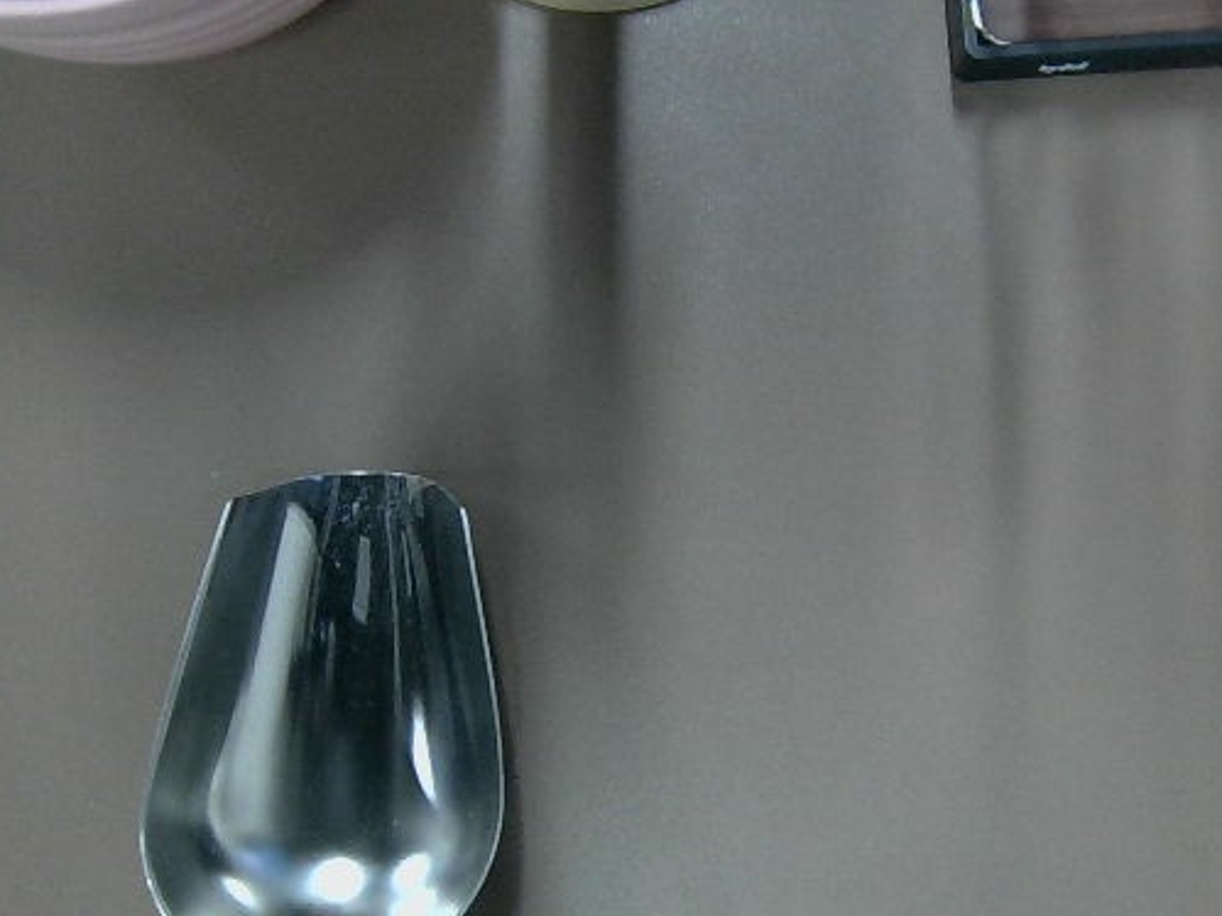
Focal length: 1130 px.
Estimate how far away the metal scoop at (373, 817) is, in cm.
30.4
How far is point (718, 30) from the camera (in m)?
0.360
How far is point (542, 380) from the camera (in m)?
0.355
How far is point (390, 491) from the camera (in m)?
0.340
